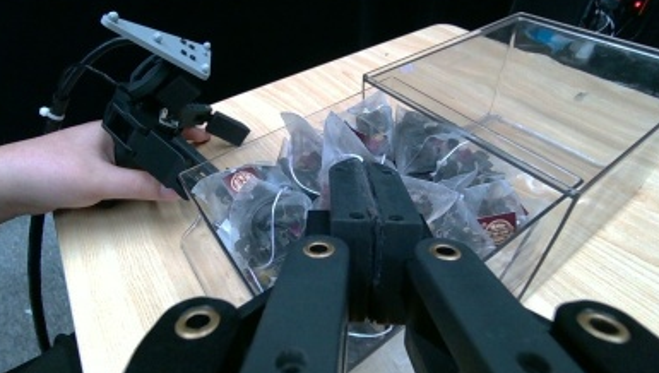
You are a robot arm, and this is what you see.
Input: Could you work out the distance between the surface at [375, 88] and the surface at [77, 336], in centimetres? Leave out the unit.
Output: 26.1
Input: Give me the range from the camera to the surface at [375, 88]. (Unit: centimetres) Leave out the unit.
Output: 25.6
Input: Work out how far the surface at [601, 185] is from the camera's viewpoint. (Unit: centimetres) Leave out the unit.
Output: 19.3
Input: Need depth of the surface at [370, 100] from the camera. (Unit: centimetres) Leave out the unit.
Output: 24.6
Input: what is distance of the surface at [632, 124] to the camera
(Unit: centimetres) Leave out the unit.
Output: 30.5
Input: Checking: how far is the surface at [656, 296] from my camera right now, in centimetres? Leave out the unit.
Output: 25.1
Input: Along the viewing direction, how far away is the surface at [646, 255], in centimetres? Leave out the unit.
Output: 27.3
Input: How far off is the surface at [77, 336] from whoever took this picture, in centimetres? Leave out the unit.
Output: 24.9
